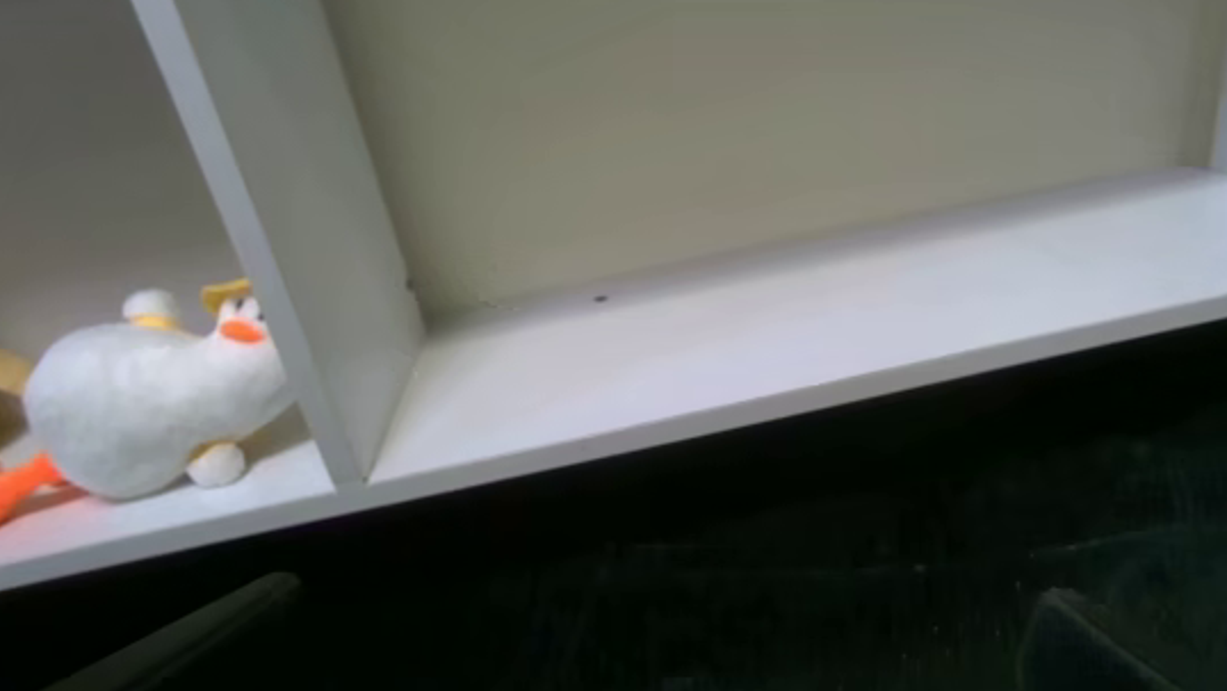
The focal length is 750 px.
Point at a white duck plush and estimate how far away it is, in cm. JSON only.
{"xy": [149, 395], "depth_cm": 30.8}
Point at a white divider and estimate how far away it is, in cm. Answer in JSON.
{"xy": [229, 12], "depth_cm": 27.3}
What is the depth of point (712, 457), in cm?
43.9
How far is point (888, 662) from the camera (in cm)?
29.1
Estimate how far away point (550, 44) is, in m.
0.420
